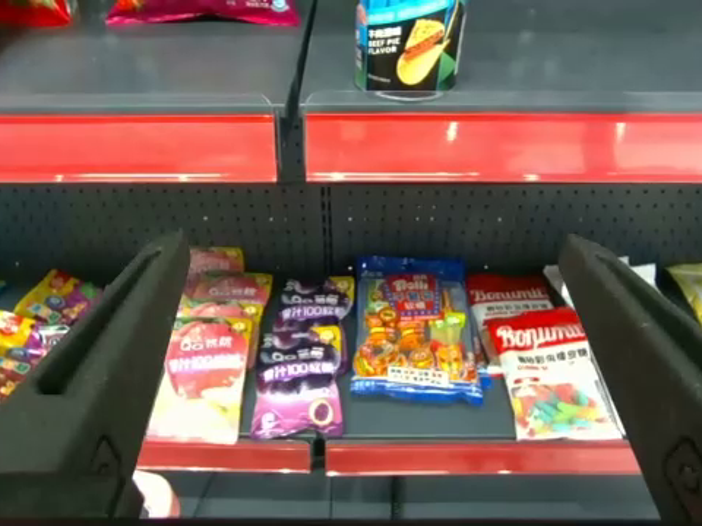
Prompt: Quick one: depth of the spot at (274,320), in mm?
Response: From the viewpoint of this photo, the spot at (274,320) is 676 millimeters away.

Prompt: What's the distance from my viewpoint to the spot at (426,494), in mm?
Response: Relative to the camera, the spot at (426,494) sits at a depth of 888 millimeters.

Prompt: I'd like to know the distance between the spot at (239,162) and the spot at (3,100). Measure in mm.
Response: The distance of the spot at (239,162) from the spot at (3,100) is about 157 millimeters.

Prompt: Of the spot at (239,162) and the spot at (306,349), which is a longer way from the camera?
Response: Checking the spot at (239,162) against the spot at (306,349), the farther from the camera turns out to be the spot at (306,349).

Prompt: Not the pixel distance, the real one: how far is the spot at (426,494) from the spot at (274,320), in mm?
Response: A straight line from the spot at (426,494) to the spot at (274,320) would be 484 millimeters long.

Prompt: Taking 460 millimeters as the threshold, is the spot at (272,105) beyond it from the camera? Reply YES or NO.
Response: NO.

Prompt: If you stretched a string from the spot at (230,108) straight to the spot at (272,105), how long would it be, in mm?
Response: distance from the spot at (230,108) to the spot at (272,105) is roughly 25 millimeters

